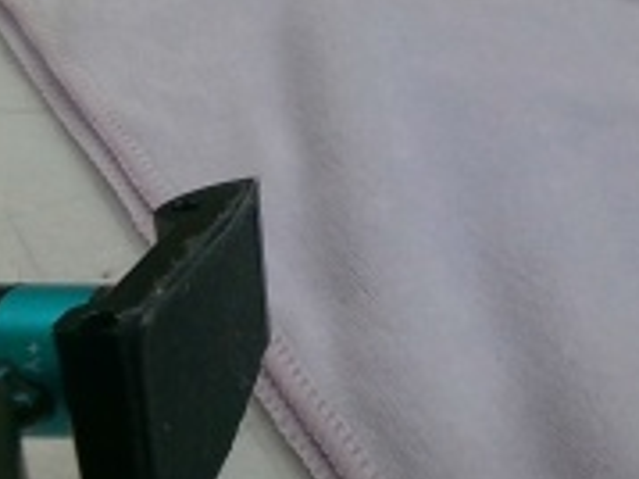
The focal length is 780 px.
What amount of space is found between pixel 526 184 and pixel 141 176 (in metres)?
0.105

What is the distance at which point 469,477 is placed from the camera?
0.154 metres

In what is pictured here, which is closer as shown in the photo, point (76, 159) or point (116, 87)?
point (76, 159)

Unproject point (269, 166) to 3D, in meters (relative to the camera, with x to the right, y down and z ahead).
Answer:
(-0.012, -0.019, 0.209)

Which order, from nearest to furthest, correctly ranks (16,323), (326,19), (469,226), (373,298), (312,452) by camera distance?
1. (16,323)
2. (312,452)
3. (373,298)
4. (469,226)
5. (326,19)

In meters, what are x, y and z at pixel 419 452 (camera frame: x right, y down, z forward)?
(0.021, 0.042, 0.157)

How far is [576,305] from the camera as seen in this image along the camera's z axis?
0.620 ft

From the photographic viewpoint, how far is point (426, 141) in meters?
0.227

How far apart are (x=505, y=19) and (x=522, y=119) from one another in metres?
0.063

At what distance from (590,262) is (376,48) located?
0.105 metres

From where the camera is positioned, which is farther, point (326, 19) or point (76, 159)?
point (326, 19)

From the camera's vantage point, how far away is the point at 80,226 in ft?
0.611

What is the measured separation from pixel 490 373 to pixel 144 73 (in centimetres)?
13.0

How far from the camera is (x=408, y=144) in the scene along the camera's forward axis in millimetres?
223

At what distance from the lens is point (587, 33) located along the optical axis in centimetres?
28.8

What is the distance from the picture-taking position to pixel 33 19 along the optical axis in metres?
0.237

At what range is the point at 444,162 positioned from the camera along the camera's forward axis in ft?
0.724

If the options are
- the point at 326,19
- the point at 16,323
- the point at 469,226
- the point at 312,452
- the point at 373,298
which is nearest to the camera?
the point at 16,323

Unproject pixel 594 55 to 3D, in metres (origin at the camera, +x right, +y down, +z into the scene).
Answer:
(0.103, -0.069, 0.277)

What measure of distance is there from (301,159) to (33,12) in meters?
0.094

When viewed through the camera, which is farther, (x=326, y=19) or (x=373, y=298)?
(x=326, y=19)

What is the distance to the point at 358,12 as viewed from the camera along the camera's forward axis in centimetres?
27.1

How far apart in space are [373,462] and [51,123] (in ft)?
0.393
